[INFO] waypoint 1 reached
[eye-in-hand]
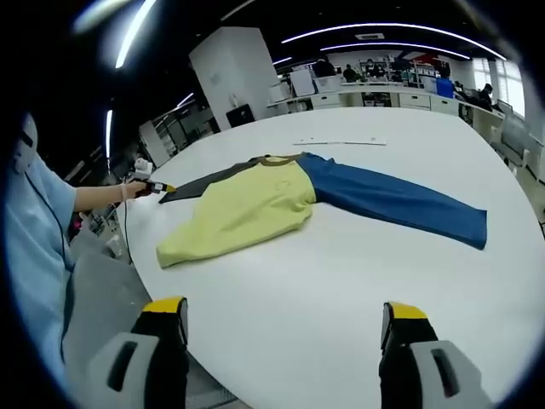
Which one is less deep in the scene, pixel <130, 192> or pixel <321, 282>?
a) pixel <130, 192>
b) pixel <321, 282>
b
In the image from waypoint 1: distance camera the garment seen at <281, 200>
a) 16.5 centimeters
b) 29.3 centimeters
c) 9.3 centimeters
b
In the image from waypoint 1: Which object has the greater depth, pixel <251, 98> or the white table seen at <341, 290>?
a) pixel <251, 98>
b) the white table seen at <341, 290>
a
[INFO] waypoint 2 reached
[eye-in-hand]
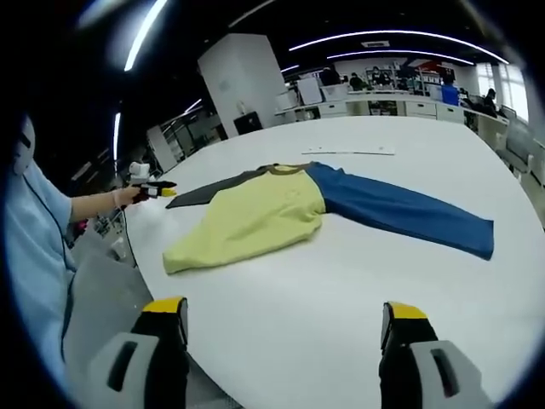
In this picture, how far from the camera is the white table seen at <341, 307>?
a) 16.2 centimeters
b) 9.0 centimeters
a
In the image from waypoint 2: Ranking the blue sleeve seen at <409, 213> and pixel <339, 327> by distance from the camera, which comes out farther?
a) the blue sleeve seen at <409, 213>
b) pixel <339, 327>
a
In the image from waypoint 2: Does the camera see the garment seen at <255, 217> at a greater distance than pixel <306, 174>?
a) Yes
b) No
b
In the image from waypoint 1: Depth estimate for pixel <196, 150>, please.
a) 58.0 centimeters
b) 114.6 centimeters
b
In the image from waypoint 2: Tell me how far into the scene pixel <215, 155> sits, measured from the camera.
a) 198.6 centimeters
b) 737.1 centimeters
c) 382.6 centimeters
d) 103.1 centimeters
d
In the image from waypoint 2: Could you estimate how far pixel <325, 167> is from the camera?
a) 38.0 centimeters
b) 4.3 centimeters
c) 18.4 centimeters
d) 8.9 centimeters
a
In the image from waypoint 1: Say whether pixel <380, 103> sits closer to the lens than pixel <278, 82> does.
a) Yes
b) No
b
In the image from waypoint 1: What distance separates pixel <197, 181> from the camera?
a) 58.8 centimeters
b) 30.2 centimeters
a
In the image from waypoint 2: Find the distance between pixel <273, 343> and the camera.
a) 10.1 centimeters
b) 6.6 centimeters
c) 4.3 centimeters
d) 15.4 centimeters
d
